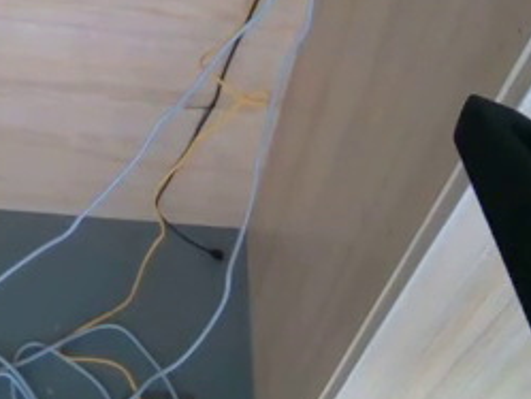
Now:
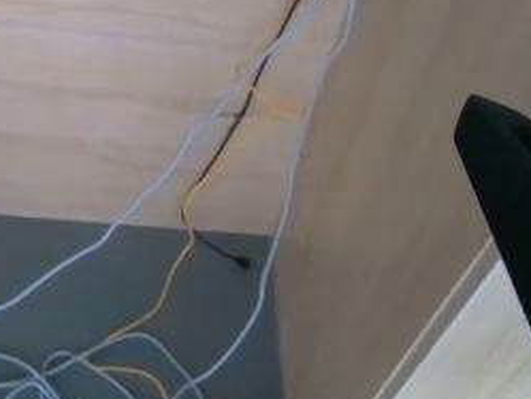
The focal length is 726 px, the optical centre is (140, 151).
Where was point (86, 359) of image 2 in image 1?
[57, 350]
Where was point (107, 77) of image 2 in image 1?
[77, 69]
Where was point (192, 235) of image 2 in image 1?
[164, 228]
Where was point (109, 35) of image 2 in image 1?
[77, 26]
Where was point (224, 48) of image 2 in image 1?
[192, 39]
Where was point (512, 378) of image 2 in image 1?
[457, 364]
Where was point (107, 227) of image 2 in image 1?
[74, 218]
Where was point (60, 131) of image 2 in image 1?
[33, 123]
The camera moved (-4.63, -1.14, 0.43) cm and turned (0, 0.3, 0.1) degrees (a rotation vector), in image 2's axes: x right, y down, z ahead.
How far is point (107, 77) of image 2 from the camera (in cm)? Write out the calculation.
In image 1: (77, 69)
Lens distortion: small
With the camera's turn undone = (77, 69) rotated by (0, -0.3, -0.1) degrees = (73, 69)
Disparity in x = 73 − 107 = -34 px
Pixels from centre = 73 − 140 = -67 px
Depth = (focal length × move right − pixels from centre × move ahead) ÷ disparity = (726 × (-4.63) − (-67) × 0.43) ÷ (-34) = (-3361.38 − (-28.81)) ÷ (-34) = -3332.57 ÷ (-34) = 98.0 cm
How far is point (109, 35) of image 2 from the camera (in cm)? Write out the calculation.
In image 1: (77, 26)
Lens distortion: small
With the camera's turn undone = (77, 26) rotated by (0, -0.3, -0.1) degrees = (73, 26)
Disparity in x = 73 − 109 = -36 px
Pixels from centre = 73 − 140 = -67 px
Depth = (focal length × move right − pixels from centre × move ahead) ÷ disparity = (726 × (-4.63) − (-67) × 0.43) ÷ (-36) = (-3361.38 − (-28.81)) ÷ (-36) = -3332.57 ÷ (-36) = 92.6 cm
